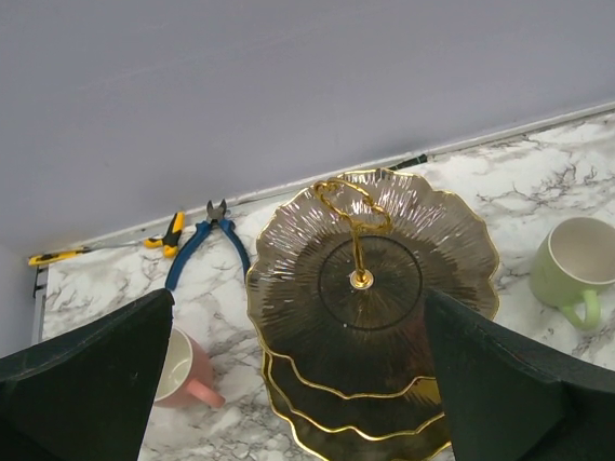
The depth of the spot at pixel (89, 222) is 25.2 in.
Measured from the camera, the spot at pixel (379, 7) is 18.1 in away.
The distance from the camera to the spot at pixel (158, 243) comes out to 24.7 in.
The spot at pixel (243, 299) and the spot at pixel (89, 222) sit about 10.7 in from each other.
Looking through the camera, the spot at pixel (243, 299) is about 22.5 in away.
